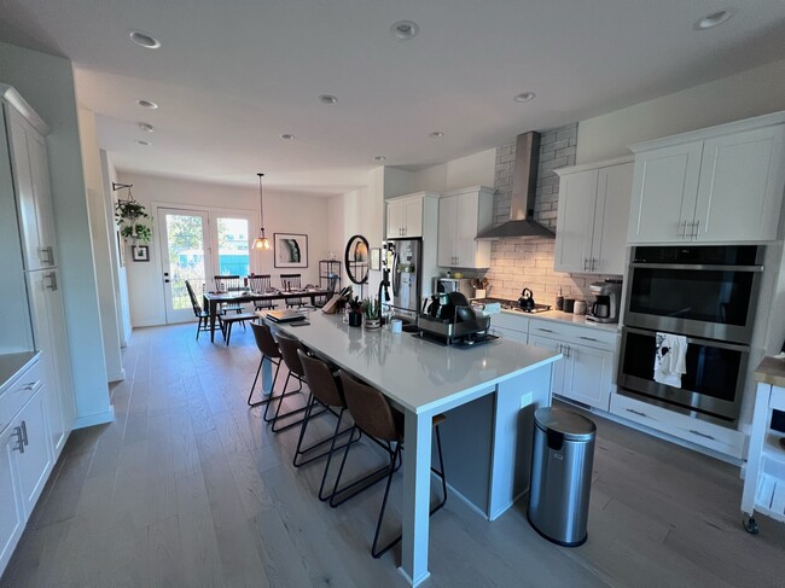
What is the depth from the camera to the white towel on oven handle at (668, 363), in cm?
237.1
